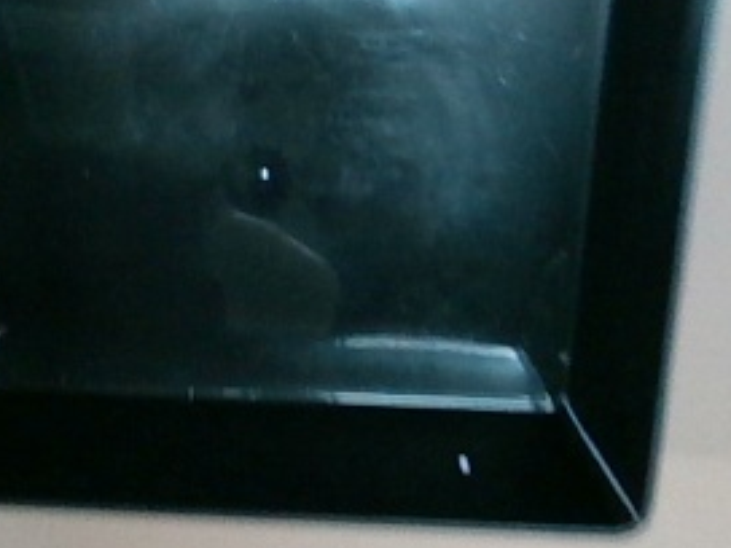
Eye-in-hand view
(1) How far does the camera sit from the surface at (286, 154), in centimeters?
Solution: 48.2cm
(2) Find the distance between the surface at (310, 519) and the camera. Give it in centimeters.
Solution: 42.9cm
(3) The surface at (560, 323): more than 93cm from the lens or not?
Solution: No
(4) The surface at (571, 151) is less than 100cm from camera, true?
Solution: Yes
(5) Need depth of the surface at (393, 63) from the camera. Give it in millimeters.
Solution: 473mm
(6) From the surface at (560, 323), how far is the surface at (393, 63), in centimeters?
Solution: 14.8cm
